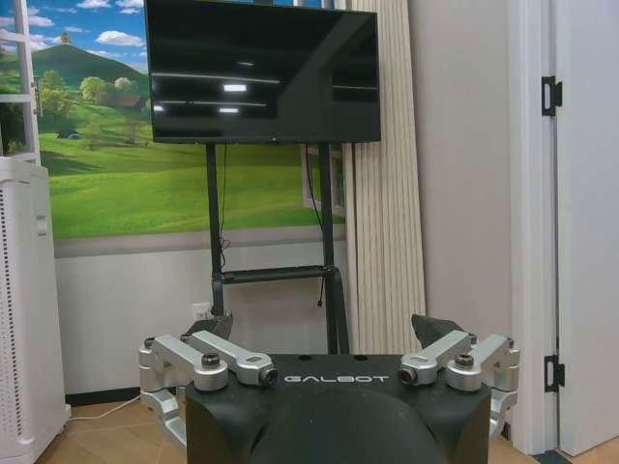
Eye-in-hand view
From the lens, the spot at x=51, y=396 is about 1.36 metres away.
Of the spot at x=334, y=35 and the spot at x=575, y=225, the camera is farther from the spot at x=334, y=35.
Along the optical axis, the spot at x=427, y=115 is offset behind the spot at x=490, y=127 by 0.38 metres.
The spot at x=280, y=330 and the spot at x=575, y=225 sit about 1.30 metres from each other.
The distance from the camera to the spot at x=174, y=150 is 1.70 metres.
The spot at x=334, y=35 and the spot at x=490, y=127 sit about 0.74 metres from each other.
